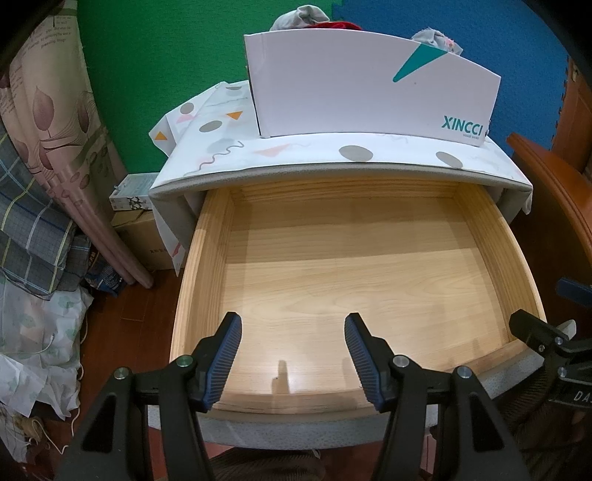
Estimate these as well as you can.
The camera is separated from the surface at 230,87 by 13.5 inches.
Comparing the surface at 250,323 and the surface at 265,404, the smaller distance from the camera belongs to the surface at 265,404.
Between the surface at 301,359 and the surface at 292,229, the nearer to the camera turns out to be the surface at 301,359.
